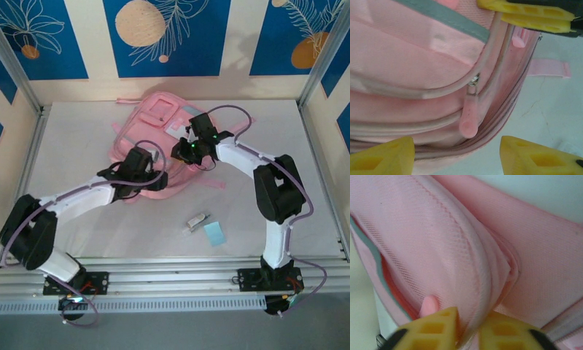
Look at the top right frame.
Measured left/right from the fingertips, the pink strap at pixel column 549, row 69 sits 144 mm right.
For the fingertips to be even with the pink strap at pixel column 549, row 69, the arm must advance 170 mm.
